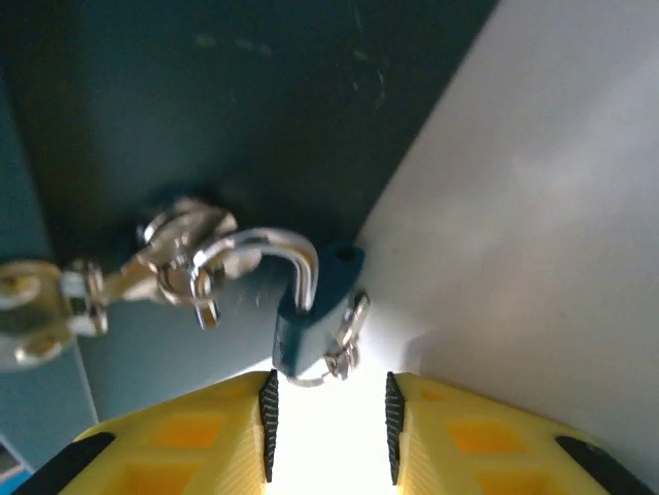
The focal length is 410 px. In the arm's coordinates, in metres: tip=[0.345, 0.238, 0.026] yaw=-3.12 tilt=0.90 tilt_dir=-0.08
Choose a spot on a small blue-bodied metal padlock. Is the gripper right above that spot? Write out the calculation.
Small blue-bodied metal padlock: at (305, 337)
Spot straight below the gripper: (381, 365)
Offset right in the picture ≈ -0.004 m
Offset up in the picture ≈ 0.015 m
Picture right, in the arm's axes = (cos(yaw), sin(yaw)) = (cos(-3.12), sin(-3.12)) = (-1.000, -0.022)
Picture up, in the arm's axes = (-sin(yaw), cos(yaw)) = (0.022, -1.000)
Move = offset right × picture right + offset up × picture up = -0.004 × (-1.000, -0.022) + 0.015 × (0.022, -1.000) = (0.004, -0.015) m
Goal = tip + move = (0.345, 0.238) + (0.004, -0.015) = (0.349, 0.223) m
Distance to move = √(0.004² + (-0.015)²) = 0.016 m
Lined up (within 0.02 m)? 0.016 < 0.02, so yes
